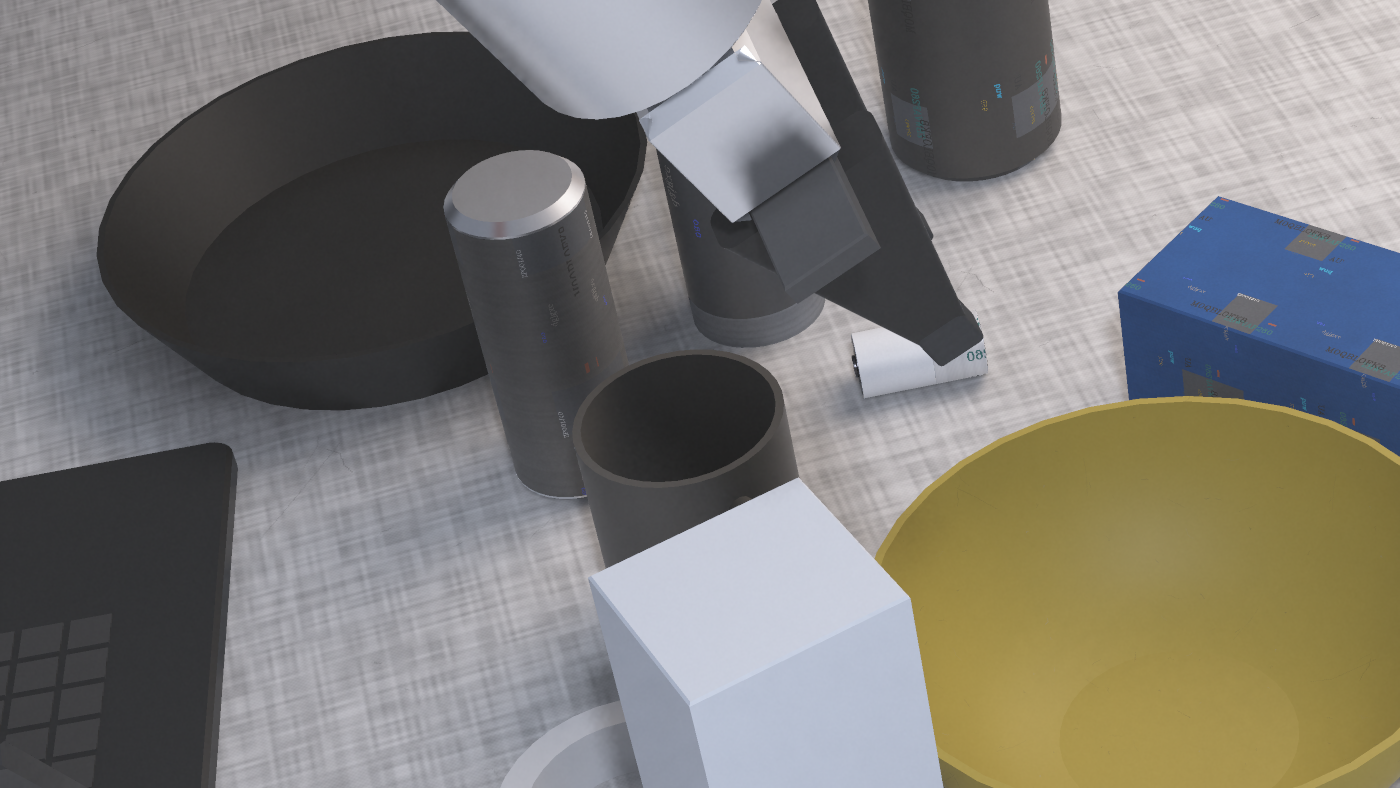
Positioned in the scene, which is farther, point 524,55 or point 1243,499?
point 1243,499

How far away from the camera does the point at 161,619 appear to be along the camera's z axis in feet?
3.69

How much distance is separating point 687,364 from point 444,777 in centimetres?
17.0

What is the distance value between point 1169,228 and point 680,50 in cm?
70.6

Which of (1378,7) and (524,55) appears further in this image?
(1378,7)

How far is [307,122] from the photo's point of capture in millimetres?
1363

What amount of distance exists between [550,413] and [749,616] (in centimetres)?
34.1

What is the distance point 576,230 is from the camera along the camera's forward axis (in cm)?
108.6

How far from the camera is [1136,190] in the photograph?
4.103ft

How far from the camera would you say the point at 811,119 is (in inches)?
22.45

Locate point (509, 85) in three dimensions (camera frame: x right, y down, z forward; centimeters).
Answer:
(-8.6, -14.0, 135.0)

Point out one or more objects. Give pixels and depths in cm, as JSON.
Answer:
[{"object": "can", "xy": [536, 304], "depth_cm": 109.2}, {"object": "battery", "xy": [907, 363], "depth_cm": 115.7}]

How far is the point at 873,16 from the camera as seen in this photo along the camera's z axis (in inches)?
49.15

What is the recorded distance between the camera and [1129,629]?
1.04 meters

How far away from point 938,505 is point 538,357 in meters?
0.17

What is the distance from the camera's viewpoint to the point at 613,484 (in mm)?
1015

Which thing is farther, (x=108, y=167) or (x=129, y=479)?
(x=108, y=167)

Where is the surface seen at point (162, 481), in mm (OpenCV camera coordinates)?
(-215, 35, 1191)
